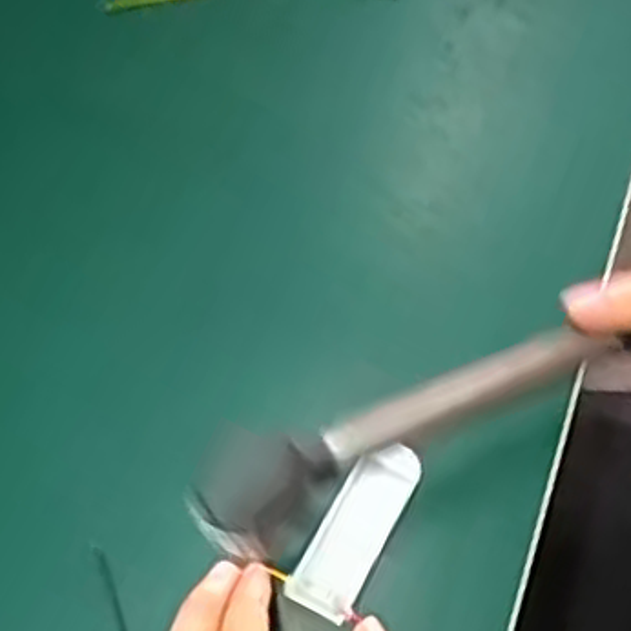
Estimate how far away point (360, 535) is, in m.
0.34
